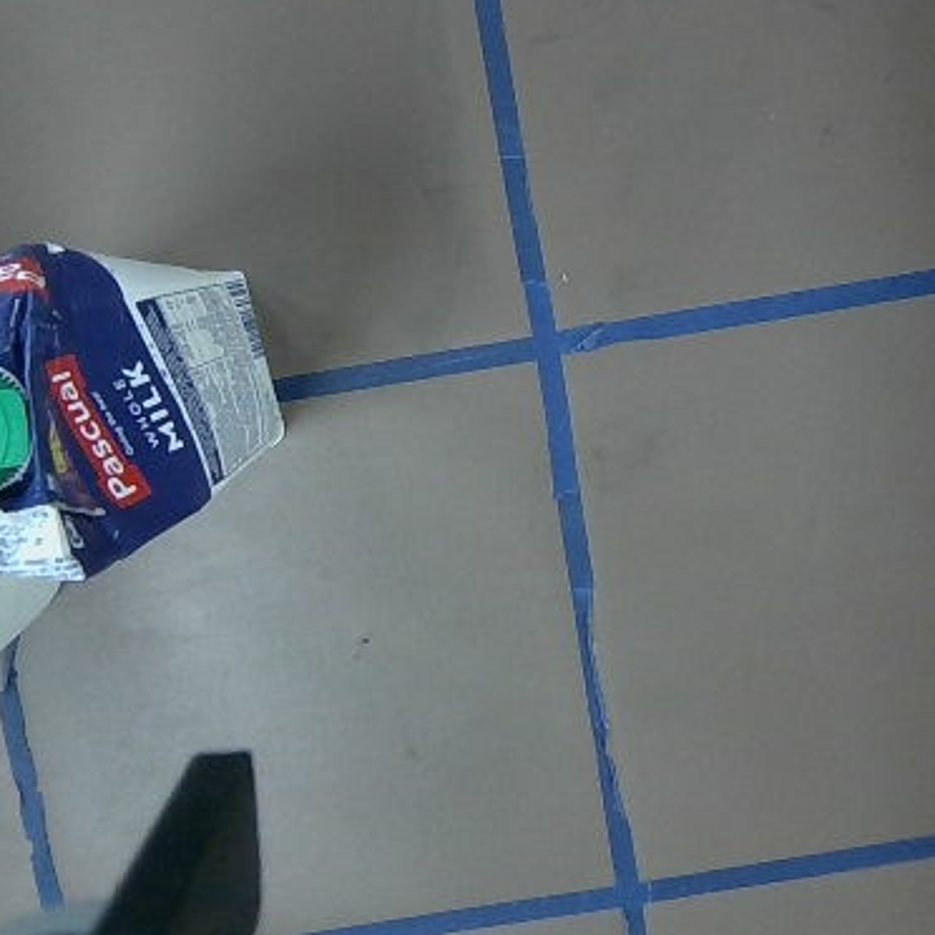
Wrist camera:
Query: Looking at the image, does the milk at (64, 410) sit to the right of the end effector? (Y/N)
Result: N.
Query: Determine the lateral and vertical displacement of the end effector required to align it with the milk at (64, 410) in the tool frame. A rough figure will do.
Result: Move the gripper 0.13 meters left and 0.03 meters up.
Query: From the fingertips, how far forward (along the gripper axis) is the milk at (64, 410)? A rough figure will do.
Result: The milk at (64, 410): 0.15 meters.
